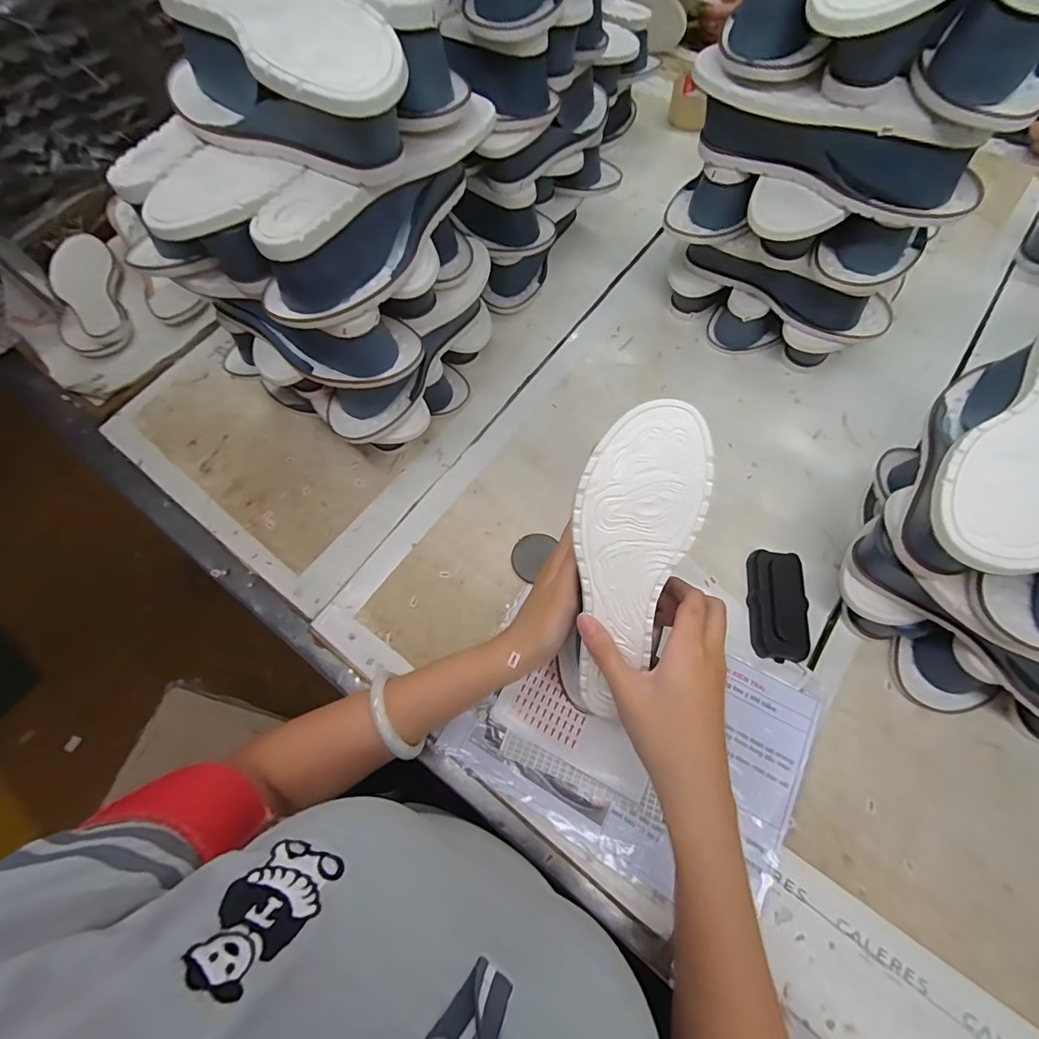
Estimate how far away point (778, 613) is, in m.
0.461
